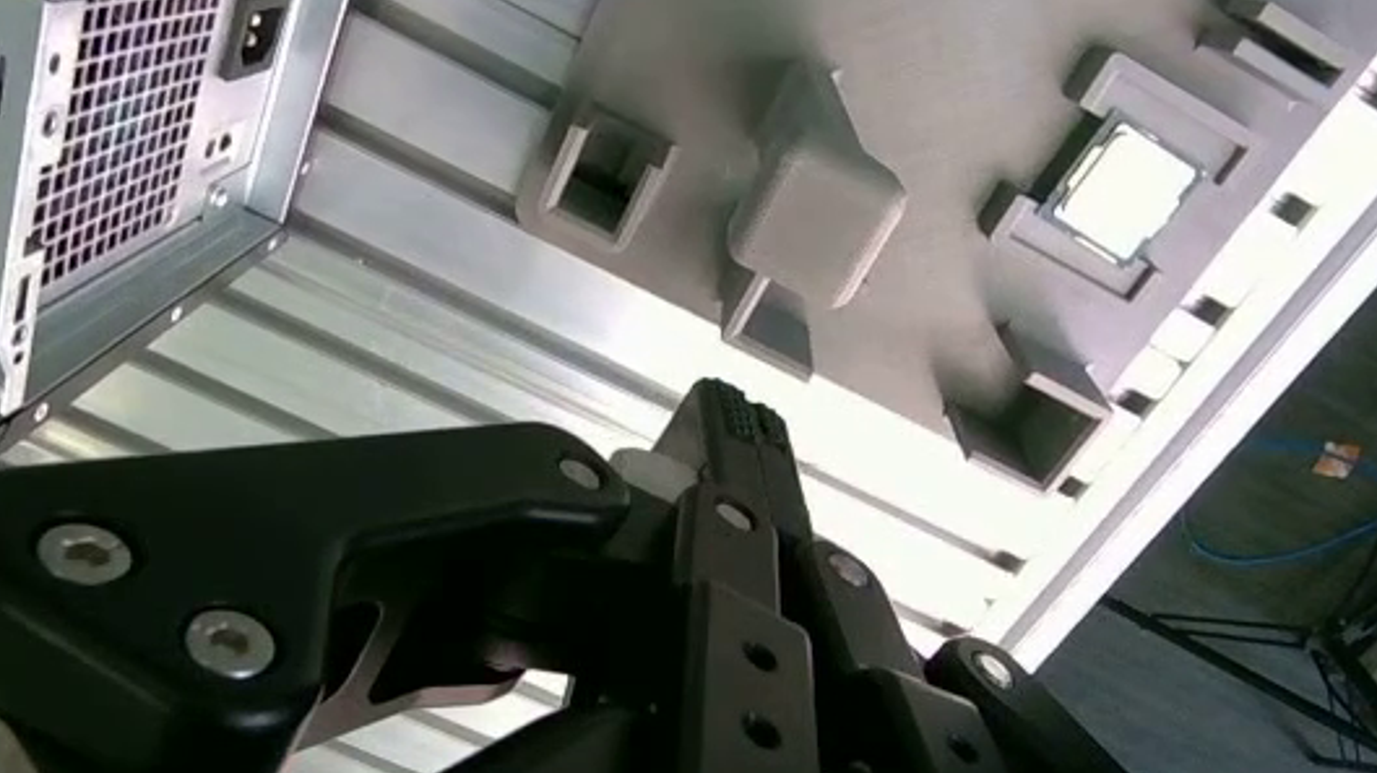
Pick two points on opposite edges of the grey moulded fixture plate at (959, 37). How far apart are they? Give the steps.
Real span ≈ 24.5 cm
Edge pixels: (529, 162), (1289, 162)
Span in pixels = 1289 - 529 = 760 px
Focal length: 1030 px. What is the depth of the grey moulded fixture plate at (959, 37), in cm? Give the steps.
Depth = focal length * real span / span in pixels = 1030 * 24.5 / 760 = 33.2 cm
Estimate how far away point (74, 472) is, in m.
0.082
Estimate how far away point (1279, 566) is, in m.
1.381
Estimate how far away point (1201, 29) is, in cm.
30.8
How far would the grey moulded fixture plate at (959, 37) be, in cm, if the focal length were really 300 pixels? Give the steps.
Depth = focal length * real span / span in pixels = 300 * 24.5 / 760 = 9.7 cm
